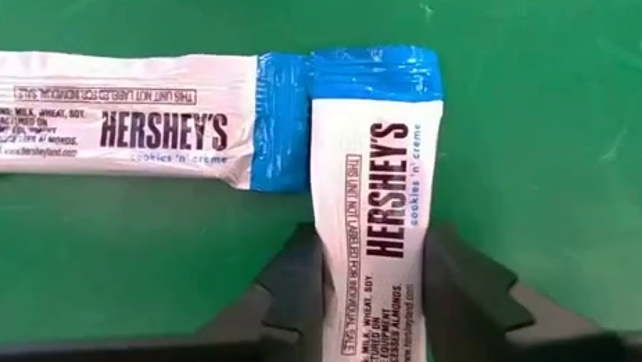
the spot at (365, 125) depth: 9.9 cm
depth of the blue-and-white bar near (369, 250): 9.9 cm
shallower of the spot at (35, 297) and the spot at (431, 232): the spot at (431, 232)
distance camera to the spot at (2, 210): 11.9 cm
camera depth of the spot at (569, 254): 10.8 cm
